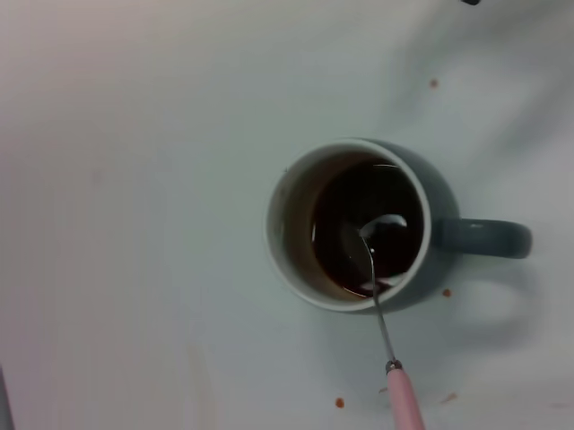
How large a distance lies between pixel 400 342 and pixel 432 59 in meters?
0.17

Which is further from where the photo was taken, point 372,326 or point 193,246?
point 193,246

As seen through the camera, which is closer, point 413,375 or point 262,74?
point 413,375

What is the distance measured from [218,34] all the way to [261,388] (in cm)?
24.1

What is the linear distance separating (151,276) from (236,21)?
0.19m

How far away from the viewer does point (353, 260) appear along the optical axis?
326 mm

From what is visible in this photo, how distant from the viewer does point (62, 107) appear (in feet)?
1.41

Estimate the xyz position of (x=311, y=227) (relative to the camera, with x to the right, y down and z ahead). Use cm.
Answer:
(1.8, 0.6, 32.0)

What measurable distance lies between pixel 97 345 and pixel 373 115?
0.26 meters

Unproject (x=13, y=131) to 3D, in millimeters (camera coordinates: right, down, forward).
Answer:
(-218, -70, 450)

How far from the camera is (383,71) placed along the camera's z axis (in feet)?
1.09

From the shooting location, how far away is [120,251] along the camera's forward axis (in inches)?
15.90

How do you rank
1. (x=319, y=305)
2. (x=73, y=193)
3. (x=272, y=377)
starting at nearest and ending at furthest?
(x=319, y=305) → (x=272, y=377) → (x=73, y=193)

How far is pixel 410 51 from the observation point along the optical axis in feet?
1.07

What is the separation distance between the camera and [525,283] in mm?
298

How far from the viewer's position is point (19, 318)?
439 millimetres

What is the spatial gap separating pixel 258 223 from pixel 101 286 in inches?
5.37

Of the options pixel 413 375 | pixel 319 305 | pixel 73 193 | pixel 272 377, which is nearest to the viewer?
pixel 319 305

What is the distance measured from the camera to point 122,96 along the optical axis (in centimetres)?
40.9

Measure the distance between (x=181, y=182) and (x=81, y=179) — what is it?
90 millimetres

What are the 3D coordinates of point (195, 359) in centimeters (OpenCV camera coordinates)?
(-5.9, 9.8, 37.6)

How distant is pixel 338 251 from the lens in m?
0.33

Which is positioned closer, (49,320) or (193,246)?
(193,246)
